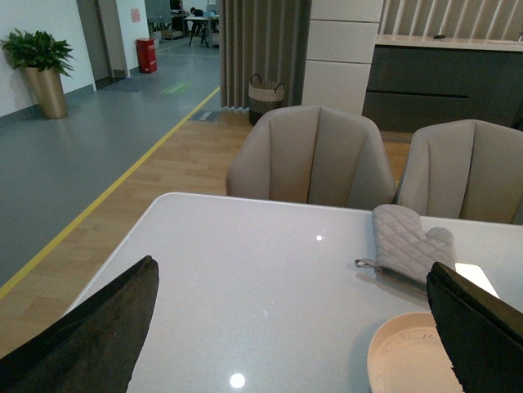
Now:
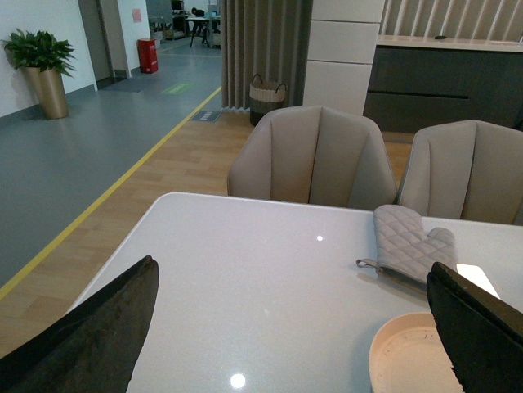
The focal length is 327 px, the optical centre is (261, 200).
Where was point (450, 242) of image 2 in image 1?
[449, 242]
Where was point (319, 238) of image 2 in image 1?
[319, 238]
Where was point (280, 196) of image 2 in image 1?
[279, 195]
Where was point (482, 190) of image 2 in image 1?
[481, 189]
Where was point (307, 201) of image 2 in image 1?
[306, 201]
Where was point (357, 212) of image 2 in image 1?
[356, 212]
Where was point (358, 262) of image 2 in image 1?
[357, 262]
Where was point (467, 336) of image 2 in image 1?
on the gripper
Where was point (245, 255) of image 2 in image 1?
[244, 255]
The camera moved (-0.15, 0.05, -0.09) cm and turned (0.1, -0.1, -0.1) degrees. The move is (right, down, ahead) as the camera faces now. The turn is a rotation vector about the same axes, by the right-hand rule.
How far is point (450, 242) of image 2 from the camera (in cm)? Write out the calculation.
Match in image 1: (449, 242)
Lens distortion: small
With the camera's turn undone = (449, 242) rotated by (-0.1, 0.1, 0.1) degrees = (450, 243)
Disparity in y = 243 - 242 = 1 px, too small to triangulate
Depth by eye: about 63.9 cm
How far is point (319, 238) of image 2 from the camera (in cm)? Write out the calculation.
Match in image 1: (319, 238)
Lens distortion: small
With the camera's turn undone = (319, 238) rotated by (-0.1, 0.1, 0.1) degrees = (320, 239)
Disparity in x = 320 - 319 = 1 px, too small to triangulate
Depth by eye: about 68.9 cm
